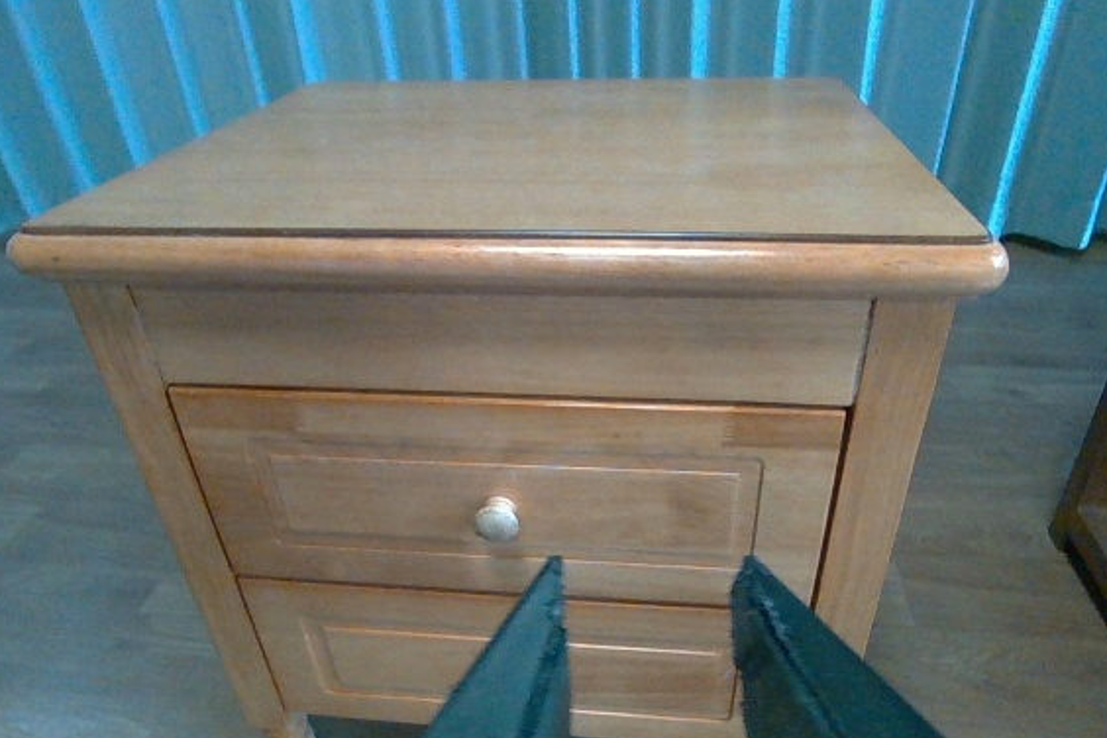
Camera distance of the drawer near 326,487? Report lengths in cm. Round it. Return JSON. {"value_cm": 46}
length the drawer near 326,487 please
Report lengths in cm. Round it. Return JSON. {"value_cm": 36}
